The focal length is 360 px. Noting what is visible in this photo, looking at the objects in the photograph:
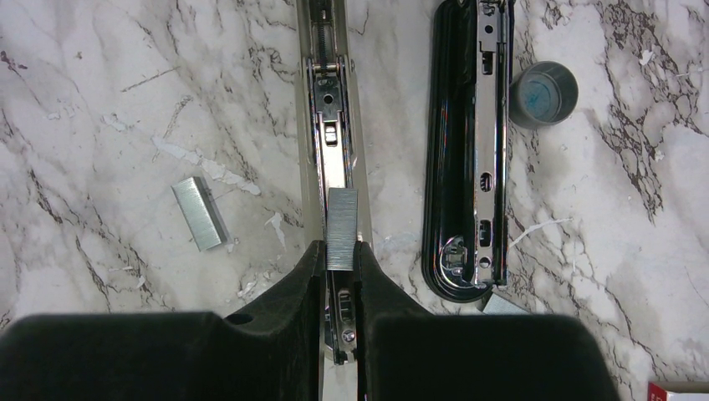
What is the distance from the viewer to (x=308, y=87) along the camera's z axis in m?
0.165

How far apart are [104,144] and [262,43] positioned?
9.6 cm

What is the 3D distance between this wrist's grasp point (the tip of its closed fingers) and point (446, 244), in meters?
0.062

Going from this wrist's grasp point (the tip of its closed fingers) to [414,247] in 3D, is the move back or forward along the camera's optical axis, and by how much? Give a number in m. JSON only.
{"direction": "forward", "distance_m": 0.047}

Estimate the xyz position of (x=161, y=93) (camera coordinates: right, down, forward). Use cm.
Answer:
(-10.0, -5.6, 18.5)

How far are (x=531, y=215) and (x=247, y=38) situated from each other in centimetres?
17.9

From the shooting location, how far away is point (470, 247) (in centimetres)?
16.9

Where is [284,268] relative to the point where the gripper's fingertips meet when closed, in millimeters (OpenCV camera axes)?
(-33, 16, 43)

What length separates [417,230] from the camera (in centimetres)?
19.6

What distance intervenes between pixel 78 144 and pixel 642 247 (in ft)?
1.018

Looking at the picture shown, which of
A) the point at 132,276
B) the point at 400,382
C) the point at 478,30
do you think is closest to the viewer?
the point at 400,382

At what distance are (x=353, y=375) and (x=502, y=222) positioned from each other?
0.113m

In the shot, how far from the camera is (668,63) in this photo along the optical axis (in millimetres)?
201

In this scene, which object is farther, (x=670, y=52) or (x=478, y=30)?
(x=670, y=52)

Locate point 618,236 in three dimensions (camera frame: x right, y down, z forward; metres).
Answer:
(0.148, 0.019, 0.202)

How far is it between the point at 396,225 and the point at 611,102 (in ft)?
0.454

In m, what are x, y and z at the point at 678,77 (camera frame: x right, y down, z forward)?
(0.181, -0.070, 0.201)

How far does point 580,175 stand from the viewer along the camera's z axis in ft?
0.656

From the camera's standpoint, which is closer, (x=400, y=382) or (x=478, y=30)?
(x=400, y=382)

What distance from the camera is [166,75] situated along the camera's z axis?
185mm

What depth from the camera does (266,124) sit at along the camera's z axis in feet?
0.619

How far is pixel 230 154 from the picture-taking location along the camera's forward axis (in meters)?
0.188

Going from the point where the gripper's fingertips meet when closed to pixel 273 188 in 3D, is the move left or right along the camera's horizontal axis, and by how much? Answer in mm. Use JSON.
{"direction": "left", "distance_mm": 38}

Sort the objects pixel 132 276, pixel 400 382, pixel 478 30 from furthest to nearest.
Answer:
pixel 132 276 → pixel 478 30 → pixel 400 382

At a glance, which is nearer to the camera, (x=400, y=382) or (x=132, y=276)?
(x=400, y=382)

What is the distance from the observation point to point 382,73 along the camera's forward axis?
19.2cm

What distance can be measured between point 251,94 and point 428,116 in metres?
0.094
